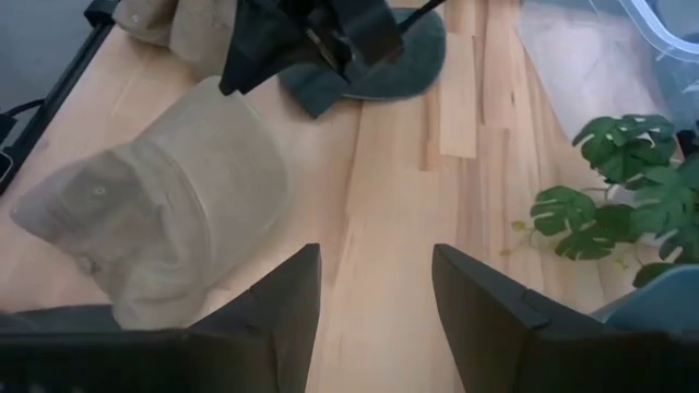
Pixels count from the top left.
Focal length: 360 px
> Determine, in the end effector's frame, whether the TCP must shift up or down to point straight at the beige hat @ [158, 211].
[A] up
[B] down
B
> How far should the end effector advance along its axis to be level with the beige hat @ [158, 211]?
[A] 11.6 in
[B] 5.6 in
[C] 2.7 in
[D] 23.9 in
B
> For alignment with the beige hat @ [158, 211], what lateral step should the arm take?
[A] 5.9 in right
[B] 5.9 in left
B
